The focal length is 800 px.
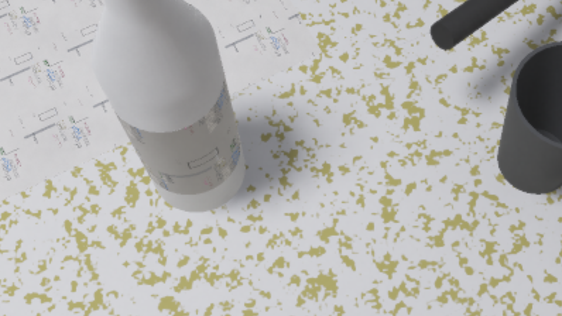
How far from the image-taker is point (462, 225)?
62.4 centimetres

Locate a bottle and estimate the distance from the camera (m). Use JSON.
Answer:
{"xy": [160, 67], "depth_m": 0.452}

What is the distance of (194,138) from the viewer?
1.709 feet

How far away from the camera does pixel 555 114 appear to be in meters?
0.626

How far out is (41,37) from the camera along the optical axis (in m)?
0.713

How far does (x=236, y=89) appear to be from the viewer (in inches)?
26.86

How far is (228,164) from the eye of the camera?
1.937 feet
